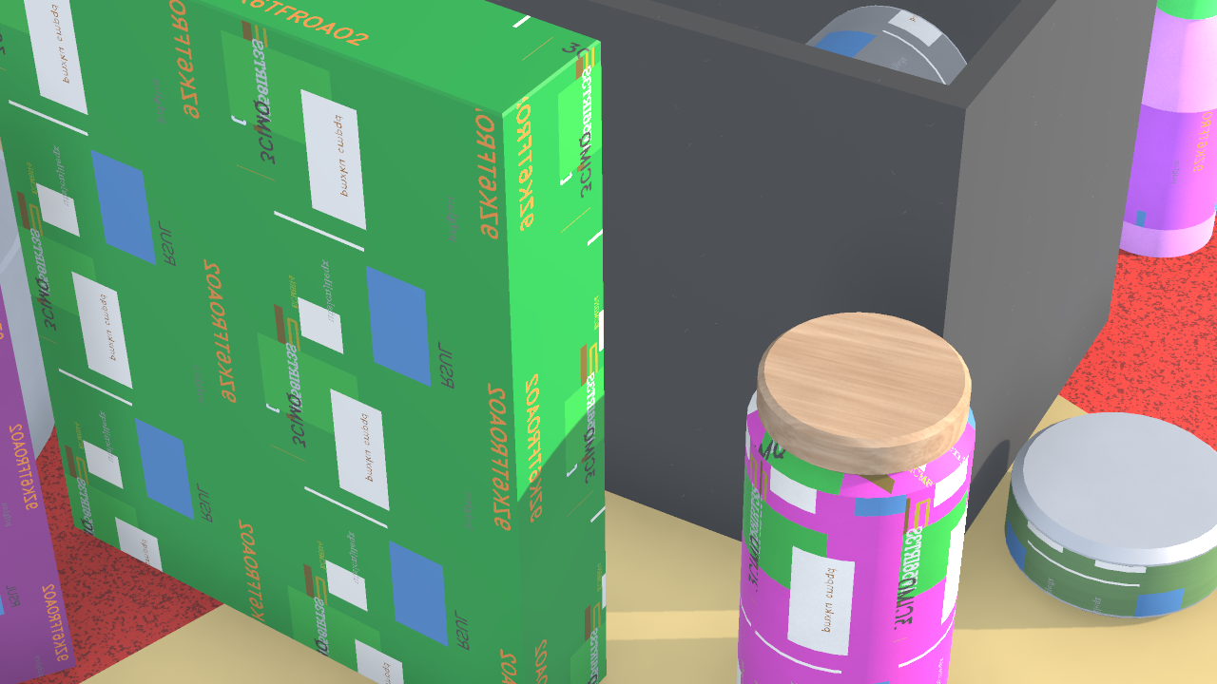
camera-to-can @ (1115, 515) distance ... 0.900 m.
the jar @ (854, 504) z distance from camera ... 0.764 m.
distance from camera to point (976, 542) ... 0.940 m.
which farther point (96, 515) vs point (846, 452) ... Point (96, 515).
